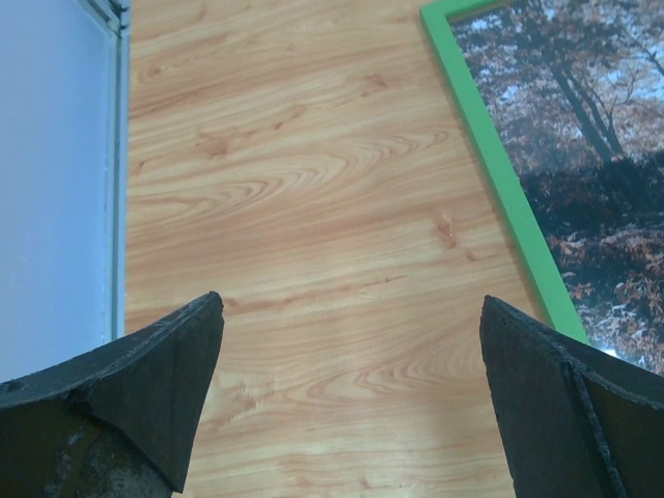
Can you tell how far pixel (x=350, y=378) is from the camera in cm?
Answer: 38.4
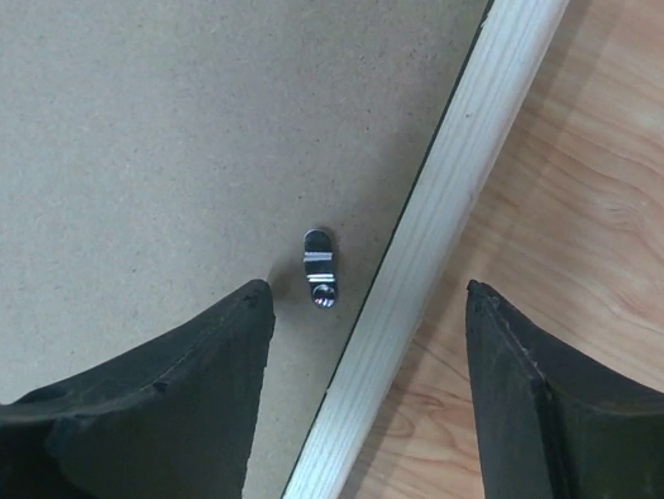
Can you tell how far pixel (x=71, y=346) is from the camera in cm?
Answer: 17.8
